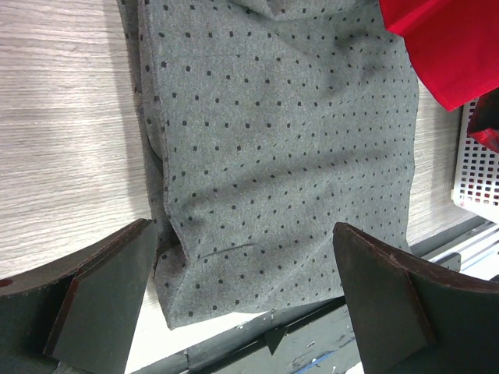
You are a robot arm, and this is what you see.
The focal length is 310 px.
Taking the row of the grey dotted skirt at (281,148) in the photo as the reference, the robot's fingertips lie below it.
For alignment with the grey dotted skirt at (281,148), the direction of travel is right.
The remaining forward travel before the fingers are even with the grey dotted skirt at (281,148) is 6.0 in.
